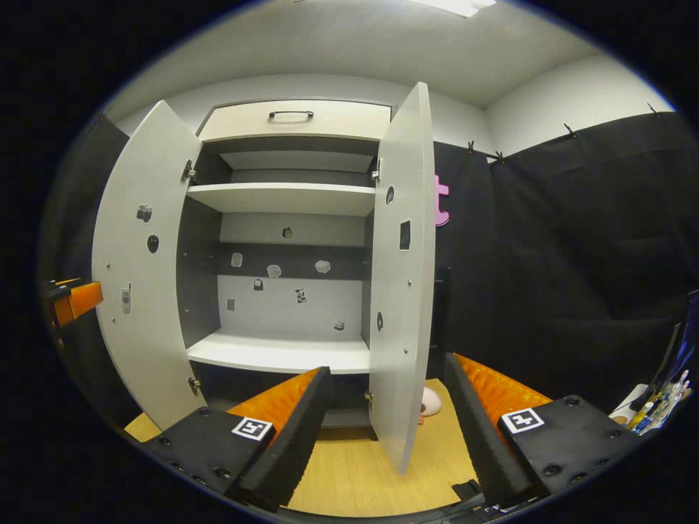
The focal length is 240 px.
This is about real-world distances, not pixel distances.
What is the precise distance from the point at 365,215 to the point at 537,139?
177.9cm

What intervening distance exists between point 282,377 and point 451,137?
7.452 ft

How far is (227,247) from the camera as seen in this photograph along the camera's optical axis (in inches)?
30.77

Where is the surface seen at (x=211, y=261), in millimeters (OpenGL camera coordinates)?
(-485, 5, -713)

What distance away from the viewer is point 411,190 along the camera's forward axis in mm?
296

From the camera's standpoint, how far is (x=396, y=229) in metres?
0.355

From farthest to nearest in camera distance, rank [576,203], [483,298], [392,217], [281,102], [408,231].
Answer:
[483,298]
[576,203]
[281,102]
[392,217]
[408,231]

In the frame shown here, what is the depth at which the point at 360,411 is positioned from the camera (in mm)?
559

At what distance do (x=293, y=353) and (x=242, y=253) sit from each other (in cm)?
43.9

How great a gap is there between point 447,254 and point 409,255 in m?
0.874

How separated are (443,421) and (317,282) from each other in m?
0.753

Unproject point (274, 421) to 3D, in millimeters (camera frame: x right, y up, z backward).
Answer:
(-37, -79, -77)

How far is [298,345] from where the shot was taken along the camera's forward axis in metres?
0.681

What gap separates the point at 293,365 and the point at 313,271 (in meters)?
0.394

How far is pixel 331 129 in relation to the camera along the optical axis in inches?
19.92

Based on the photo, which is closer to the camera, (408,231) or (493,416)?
(493,416)

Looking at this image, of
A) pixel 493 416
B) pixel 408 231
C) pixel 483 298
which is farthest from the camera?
pixel 483 298

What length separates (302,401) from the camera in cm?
9.8

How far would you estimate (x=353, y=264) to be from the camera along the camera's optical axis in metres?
0.841

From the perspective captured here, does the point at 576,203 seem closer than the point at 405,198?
No

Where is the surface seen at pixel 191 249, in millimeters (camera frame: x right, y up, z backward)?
(-463, 42, -565)

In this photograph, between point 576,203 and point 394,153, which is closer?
point 394,153

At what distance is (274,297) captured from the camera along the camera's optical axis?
2.630 ft
